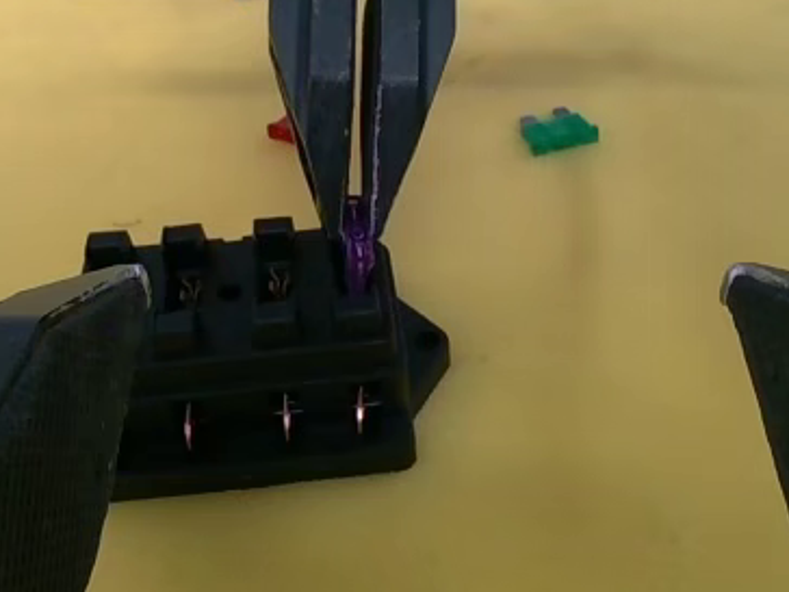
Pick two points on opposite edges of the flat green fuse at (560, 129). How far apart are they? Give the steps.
Actual span ~ 1.9 cm
Edges: (523, 138), (590, 123)
Apparent span = sqrt((590 - 523)**2 + (138 - 123)**2) = 69 px
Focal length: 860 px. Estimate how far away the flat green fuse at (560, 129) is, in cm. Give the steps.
Distance = focal length * actual span / apparent span = 860 * 1.9 / 69 = 23.7 cm
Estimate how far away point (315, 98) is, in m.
0.163
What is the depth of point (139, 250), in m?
0.171
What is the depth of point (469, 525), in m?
0.146
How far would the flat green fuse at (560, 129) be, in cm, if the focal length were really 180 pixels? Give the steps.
Distance = focal length * actual span / apparent span = 180 * 1.9 / 69 = 5.0 cm
